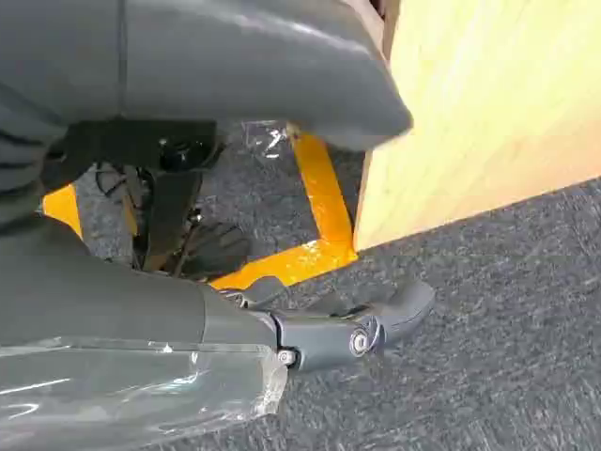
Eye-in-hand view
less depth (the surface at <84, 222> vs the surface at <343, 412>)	the surface at <343, 412>
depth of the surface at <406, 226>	66cm
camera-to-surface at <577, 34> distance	28cm
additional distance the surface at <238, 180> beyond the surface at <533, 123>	37cm
